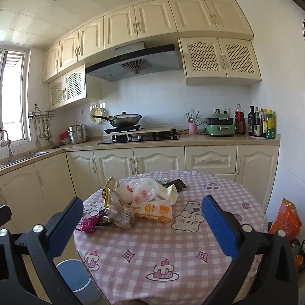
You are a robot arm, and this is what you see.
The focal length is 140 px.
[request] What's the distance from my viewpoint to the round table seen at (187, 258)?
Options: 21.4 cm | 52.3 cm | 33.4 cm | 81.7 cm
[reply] 21.4 cm
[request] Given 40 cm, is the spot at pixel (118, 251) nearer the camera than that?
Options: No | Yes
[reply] Yes
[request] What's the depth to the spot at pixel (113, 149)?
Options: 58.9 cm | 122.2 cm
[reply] 122.2 cm
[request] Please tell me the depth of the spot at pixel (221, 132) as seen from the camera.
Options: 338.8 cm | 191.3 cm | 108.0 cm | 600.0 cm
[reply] 108.0 cm
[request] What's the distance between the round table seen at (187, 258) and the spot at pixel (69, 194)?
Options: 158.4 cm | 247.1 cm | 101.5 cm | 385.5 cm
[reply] 158.4 cm
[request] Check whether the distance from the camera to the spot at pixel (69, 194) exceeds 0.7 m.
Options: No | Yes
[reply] Yes
